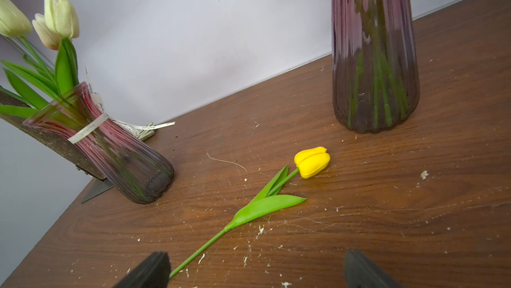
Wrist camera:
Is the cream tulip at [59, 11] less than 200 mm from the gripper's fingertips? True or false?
False
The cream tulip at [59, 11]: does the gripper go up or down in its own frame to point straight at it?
Up
